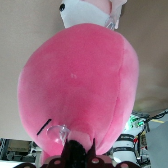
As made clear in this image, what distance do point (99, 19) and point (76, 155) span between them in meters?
0.251

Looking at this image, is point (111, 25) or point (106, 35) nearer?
point (106, 35)

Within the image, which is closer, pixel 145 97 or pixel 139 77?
pixel 139 77

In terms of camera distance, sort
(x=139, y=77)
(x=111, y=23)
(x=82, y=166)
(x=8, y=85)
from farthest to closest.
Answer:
(x=8, y=85) → (x=139, y=77) → (x=111, y=23) → (x=82, y=166)

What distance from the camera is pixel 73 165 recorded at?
0.413 ft

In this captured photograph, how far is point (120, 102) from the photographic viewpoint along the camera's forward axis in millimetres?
159

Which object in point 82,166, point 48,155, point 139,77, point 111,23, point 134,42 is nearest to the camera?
point 82,166

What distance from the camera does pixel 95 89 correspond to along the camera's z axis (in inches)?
6.22

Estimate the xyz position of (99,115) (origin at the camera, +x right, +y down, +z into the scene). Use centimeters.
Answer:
(1.4, 2.7, 15.1)

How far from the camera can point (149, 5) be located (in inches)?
17.48

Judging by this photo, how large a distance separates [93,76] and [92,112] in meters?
0.034

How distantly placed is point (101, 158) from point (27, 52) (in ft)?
1.770

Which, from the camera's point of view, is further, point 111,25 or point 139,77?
point 139,77

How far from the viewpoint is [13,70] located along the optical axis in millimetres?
670

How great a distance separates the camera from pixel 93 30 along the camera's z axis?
18.9cm

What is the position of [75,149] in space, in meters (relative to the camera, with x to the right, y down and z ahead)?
(-0.006, 0.050, 0.131)

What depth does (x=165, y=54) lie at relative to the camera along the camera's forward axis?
58.6 cm

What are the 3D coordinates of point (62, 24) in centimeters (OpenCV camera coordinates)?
(-6.1, -16.9, 49.7)

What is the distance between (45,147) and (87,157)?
59mm

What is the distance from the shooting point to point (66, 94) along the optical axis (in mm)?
161

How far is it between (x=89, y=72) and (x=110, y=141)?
6.6 cm

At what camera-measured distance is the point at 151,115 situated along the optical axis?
38.86 inches

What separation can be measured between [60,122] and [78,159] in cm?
4.0
